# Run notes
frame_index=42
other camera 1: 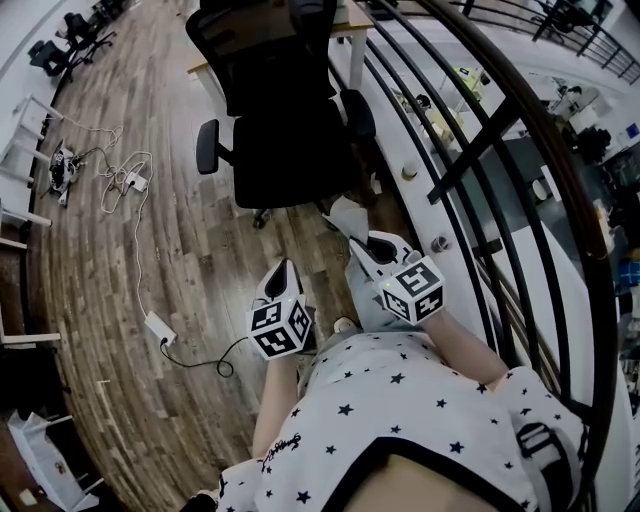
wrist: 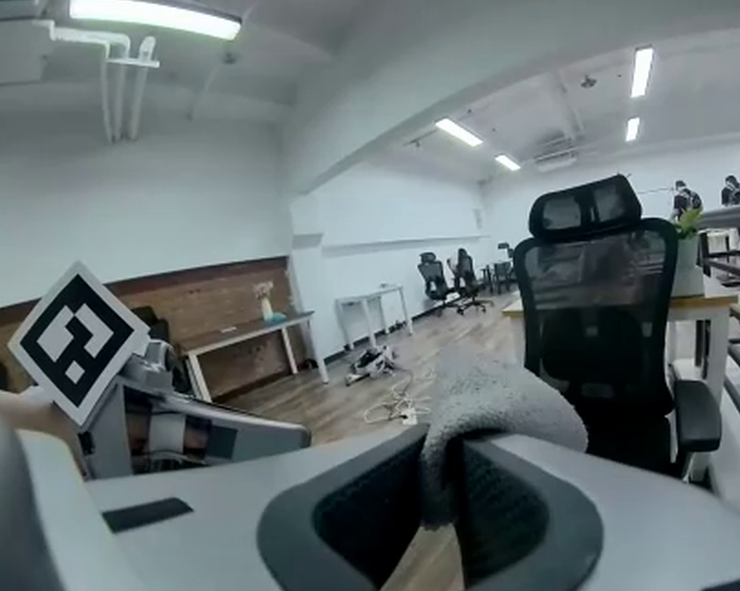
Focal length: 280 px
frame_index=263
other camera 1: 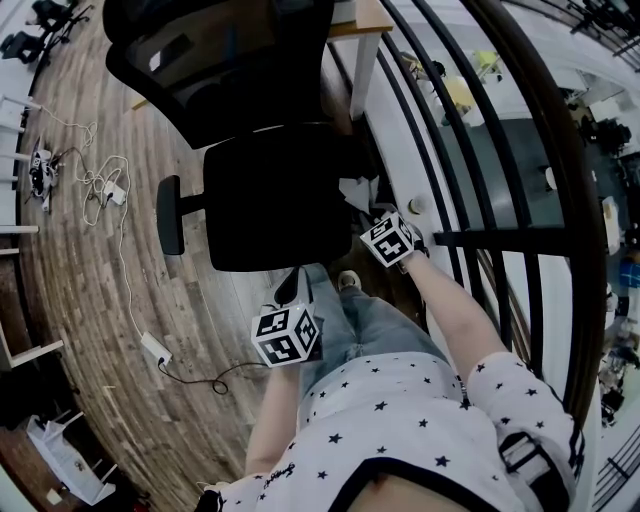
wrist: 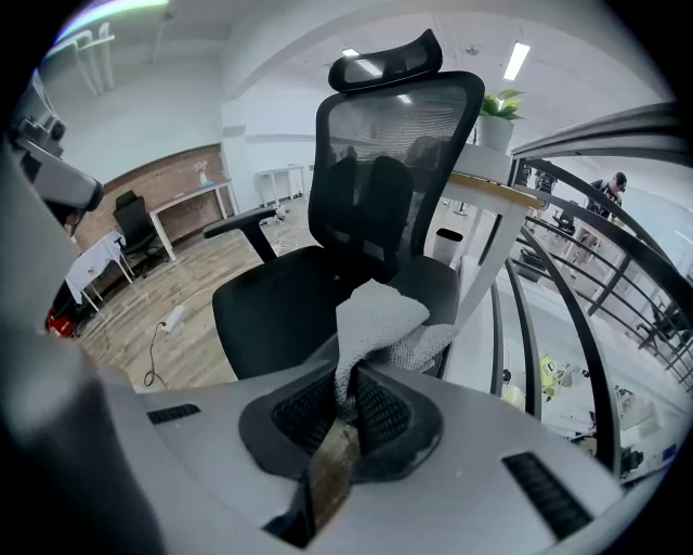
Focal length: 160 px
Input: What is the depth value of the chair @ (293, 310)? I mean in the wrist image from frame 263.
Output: Its depth is about 0.40 meters.
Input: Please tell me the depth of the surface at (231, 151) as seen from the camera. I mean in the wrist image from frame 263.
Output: Roughly 1.99 meters from the viewpoint.
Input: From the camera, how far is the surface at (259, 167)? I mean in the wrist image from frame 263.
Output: Approximately 2.55 meters.
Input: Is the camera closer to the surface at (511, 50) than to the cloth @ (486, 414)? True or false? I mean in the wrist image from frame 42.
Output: false
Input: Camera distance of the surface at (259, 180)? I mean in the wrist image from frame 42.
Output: The surface at (259, 180) sits about 3.12 meters away.
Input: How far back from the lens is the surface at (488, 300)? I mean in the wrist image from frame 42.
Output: Somewhere near 4.87 meters.
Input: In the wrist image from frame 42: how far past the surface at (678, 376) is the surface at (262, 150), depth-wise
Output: The surface at (262, 150) is 2.21 meters farther back.
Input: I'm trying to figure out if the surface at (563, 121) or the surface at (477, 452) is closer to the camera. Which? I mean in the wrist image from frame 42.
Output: The surface at (477, 452) is closer to the camera.
